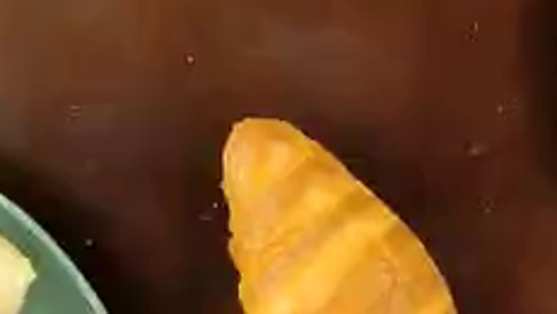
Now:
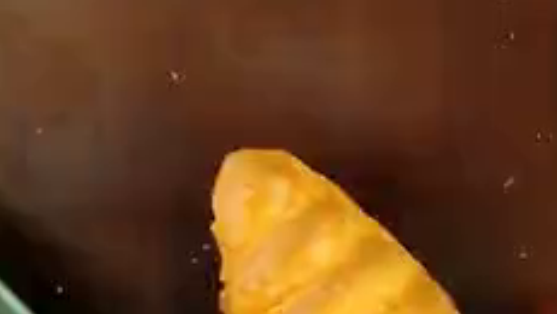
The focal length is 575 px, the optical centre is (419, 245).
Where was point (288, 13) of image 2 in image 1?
[285, 5]
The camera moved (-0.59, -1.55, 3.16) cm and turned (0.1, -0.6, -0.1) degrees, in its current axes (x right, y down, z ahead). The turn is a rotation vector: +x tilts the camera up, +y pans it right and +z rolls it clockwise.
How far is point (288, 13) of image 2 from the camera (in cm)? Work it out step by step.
Match in image 1: (285, 5)
Lens distortion: small
With the camera's turn undone = (285, 5) rotated by (-0.1, 0.6, 0.1) degrees = (292, 7)
Shift in y = 7 - 13 = -6 px, too small to triangulate
Depth ≈ 18.0 cm
